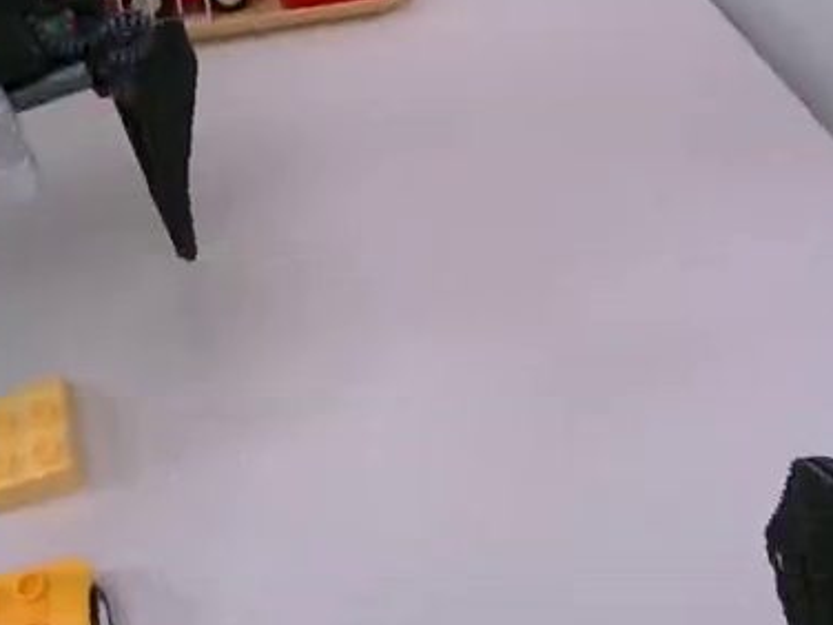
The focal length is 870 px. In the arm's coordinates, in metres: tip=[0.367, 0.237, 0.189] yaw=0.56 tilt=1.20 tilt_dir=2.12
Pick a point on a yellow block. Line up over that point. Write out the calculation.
Yellow block: pixel (29, 455)
Spot straight below the gripper: below the image
Error right in the image ≈ -0.117 m
Error up in the image ≈ 0.105 m
Image right, in the arm's axes = (cos(yaw), sin(yaw)) = (cos(0.56), sin(0.56)) = (0.847, 0.531)
Image up, in the arm's axes = (-sin(yaw), cos(yaw)) = (-0.531, 0.847)
Move = error right · image right + error up · image up = -0.117 · (0.847, 0.531) + 0.105 · (-0.531, 0.847) = (-0.155, 0.027) m
Target = tip + move = (0.367, 0.237) + (-0.155, 0.027) = (0.212, 0.264) m
Length of the move = √((-0.155)² + 0.027²) = 0.157 m
Lined up already (within 0.02 m)? 0.157 ≥ 0.02, so no
